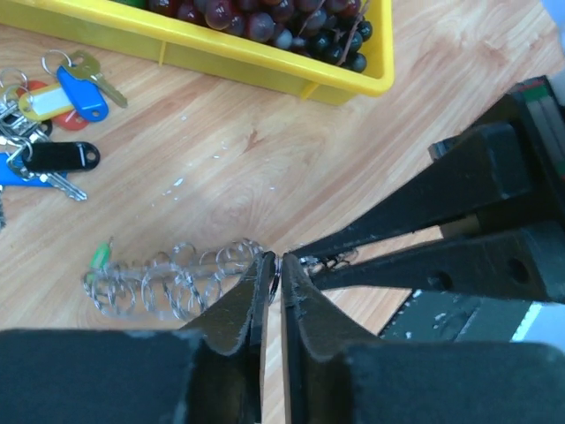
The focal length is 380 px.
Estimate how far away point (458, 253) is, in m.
0.13
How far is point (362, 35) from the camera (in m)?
0.33
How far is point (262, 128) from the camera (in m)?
0.34
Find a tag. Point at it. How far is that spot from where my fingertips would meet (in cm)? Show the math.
Where the fingertips would meet: pixel (274, 260), depth ~ 14.9 cm
Tag: pixel (71, 156), depth ~ 26.9 cm
Ahead = object depth - fingertip depth = 26.9 - 14.9 = 12.0 cm
Right of the fingertips ~ -14.5 cm
Down from the fingertips ~ -5.9 cm
Distance = sqrt(ahead**2 + right**2 + down**2) = sqrt(12.0**2 + (-14.5)**2 + (-5.9)**2) = 19.7 cm
